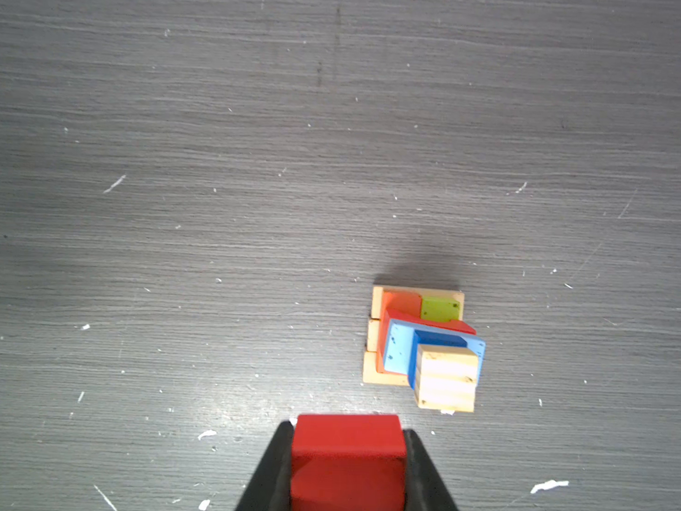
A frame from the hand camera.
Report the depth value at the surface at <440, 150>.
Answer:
Depth: 25.6 centimeters.
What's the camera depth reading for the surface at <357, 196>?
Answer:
About 26.3 centimeters.
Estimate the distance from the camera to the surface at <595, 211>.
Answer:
Looks like 24.6 centimeters.
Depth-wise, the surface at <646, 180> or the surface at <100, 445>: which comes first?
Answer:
Pretty sure it's the surface at <646, 180>.
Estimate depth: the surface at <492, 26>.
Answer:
24.9 centimeters, roughly.
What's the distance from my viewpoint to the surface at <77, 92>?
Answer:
I'd say 28.0 centimeters.
